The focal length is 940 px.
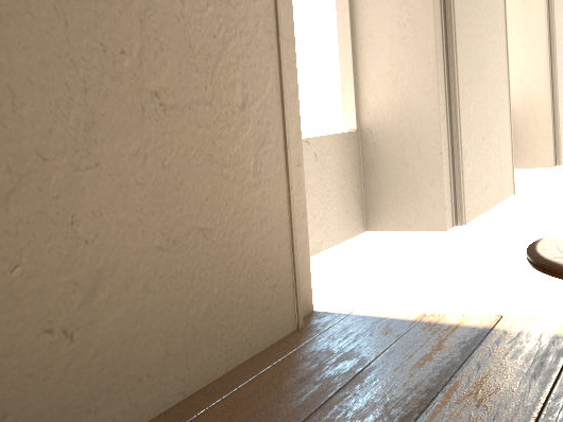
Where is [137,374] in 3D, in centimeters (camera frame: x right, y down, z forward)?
(-68, 77, 443)

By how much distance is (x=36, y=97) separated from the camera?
377 centimetres

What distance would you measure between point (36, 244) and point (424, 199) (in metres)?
6.94

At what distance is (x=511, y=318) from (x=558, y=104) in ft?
40.5

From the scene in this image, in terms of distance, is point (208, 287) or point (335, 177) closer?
point (208, 287)

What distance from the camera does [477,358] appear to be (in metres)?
5.22

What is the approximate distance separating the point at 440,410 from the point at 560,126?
14328mm

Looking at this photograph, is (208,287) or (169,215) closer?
(169,215)

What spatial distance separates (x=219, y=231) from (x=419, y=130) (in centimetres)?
535

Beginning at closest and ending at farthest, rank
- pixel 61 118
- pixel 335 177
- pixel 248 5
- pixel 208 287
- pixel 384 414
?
pixel 61 118
pixel 384 414
pixel 208 287
pixel 248 5
pixel 335 177

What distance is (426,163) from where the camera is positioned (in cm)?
1016

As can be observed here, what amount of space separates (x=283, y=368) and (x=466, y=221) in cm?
576

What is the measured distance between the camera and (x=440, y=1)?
1016 cm

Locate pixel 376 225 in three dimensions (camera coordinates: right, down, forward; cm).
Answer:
(105, 16, 1048)

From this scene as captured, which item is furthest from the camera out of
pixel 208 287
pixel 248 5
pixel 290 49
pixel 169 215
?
pixel 290 49

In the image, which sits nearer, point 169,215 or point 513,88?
point 169,215

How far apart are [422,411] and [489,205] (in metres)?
7.66

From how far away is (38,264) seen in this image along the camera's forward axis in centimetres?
377

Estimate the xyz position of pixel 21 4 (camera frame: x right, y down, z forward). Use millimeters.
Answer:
(-1035, -823, 3692)

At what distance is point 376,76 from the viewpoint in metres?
10.3

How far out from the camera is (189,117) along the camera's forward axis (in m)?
4.92

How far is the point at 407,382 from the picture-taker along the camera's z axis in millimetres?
4873

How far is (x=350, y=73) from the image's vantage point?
10.3m
